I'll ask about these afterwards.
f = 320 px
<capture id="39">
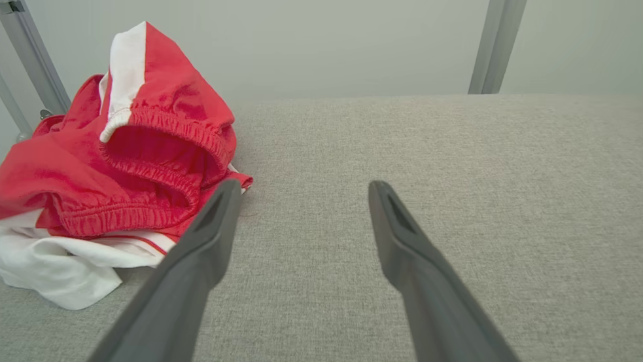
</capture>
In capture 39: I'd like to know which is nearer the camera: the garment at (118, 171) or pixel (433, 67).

I'd say the garment at (118, 171).

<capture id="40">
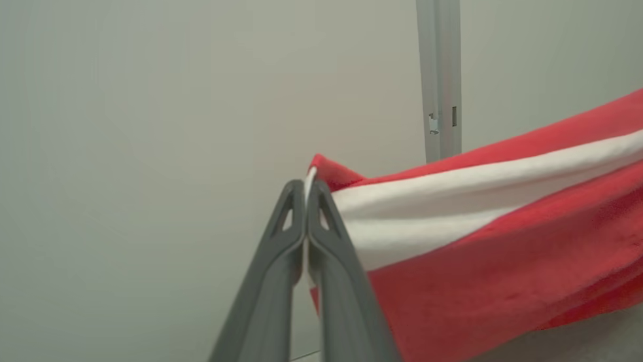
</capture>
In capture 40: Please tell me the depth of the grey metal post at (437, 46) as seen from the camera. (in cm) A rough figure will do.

The grey metal post at (437, 46) sits about 49cm away.

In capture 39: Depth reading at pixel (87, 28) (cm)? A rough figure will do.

Maybe 63cm.

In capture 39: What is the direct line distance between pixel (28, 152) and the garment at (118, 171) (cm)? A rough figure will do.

Close to 6cm.

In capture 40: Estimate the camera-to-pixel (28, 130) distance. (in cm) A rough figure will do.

Looks like 38cm.

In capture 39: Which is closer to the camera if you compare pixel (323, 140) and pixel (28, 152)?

It's pixel (28, 152).

